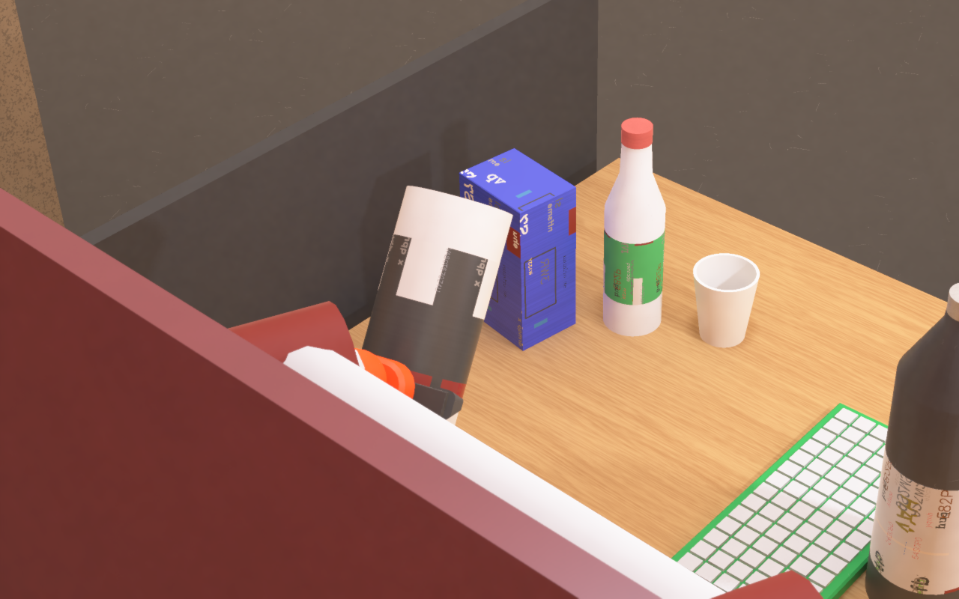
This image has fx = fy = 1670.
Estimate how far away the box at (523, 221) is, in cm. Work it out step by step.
Real span: about 19.5 cm
Endpoints: (510, 150), (546, 339)
Apparent span = sqrt((546 - 510)^2 + (339 - 150)^2) = 192 px
Distance = focal length * real span / apparent span = 1670 * 19.5 / 192 = 169.6 cm
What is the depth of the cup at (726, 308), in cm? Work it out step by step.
Real span: about 9.3 cm
Endpoints: (726, 254), (726, 347)
Apparent span = 347 - 254 = 93 px
Distance = focal length * real span / apparent span = 1670 * 9.3 / 93 = 167.0 cm
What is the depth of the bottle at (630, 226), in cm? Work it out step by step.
Real span: about 5.9 cm
Endpoints: (604, 225), (664, 228)
Apparent span = sqrt((664 - 604)^2 + (228 - 225)^2) = 60 px
Distance = focal length * real span / apparent span = 1670 * 5.9 / 60 = 164.2 cm
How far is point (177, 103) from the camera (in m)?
3.378
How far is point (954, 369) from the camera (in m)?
1.232
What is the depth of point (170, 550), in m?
0.861
